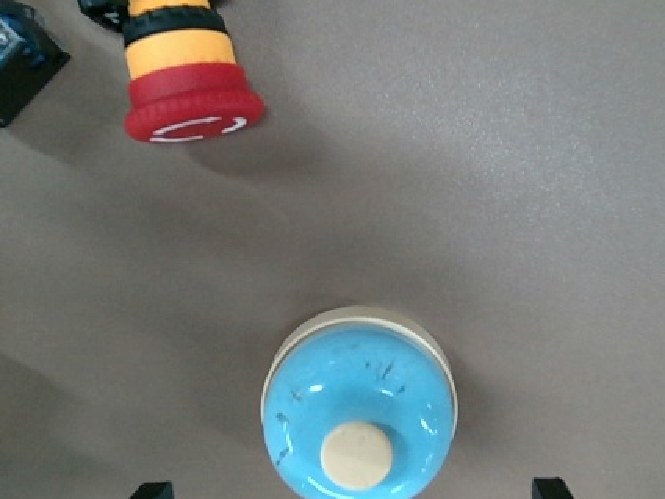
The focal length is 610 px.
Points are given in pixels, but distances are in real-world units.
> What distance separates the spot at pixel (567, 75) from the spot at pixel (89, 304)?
0.170 m
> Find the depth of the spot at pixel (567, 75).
0.184 m
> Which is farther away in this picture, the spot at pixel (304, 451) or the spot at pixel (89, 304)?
the spot at pixel (89, 304)
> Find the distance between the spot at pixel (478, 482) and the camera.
0.207 m
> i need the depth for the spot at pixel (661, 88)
0.182 m
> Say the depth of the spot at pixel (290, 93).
0.191 m
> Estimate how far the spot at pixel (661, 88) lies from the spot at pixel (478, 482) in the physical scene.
0.145 m
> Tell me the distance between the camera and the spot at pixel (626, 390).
0.197 m
